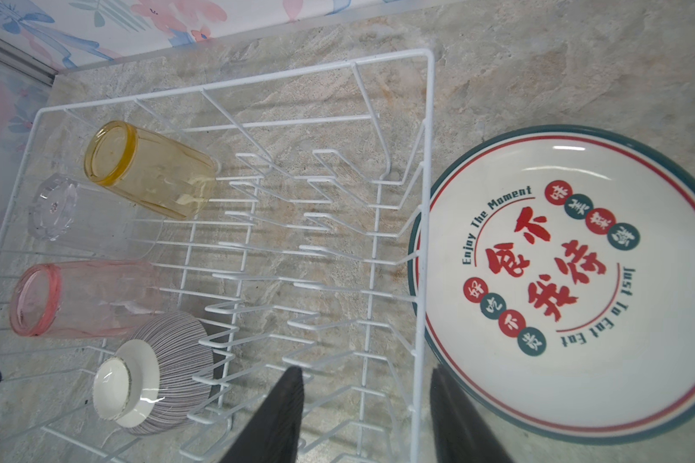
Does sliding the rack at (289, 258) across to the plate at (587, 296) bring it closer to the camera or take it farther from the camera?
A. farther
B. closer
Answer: B.
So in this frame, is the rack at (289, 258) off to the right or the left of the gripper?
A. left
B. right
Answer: A.
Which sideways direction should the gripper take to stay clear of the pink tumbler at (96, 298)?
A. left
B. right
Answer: B.
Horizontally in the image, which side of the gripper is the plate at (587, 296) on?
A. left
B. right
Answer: B.
